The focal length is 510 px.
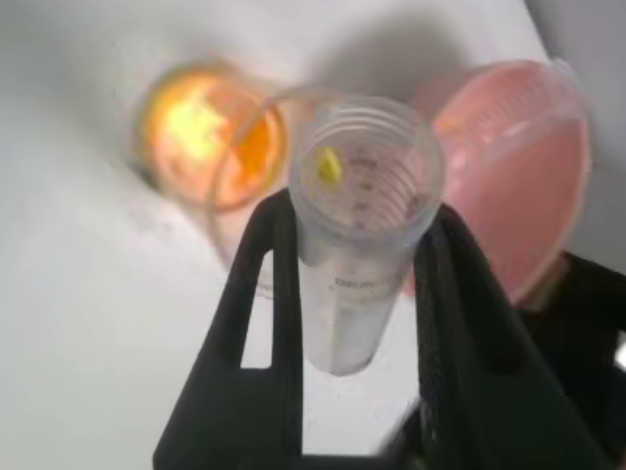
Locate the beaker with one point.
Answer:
[225, 138]

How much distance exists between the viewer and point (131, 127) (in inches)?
9.45

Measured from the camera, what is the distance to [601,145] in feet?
1.424

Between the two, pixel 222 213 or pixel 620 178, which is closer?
pixel 222 213

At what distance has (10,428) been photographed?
0.262m

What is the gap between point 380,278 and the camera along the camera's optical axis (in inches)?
4.52

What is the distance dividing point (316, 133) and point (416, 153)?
22 mm

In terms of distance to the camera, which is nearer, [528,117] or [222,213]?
[222,213]

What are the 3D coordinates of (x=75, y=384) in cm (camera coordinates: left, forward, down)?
(12.8, 27.2, 8.1)

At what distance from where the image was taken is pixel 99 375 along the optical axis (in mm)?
277

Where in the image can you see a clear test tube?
(362,205)

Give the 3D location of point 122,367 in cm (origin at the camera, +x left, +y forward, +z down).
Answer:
(10.7, 28.3, 7.4)

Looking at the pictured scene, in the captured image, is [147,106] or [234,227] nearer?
[147,106]

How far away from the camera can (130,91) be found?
0.768ft

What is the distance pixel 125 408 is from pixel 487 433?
27.0 cm

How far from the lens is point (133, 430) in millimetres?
301

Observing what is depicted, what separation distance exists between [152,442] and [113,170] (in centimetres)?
17.3

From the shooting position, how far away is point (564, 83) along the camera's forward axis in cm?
27.7

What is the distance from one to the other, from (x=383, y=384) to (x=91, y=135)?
0.947 ft
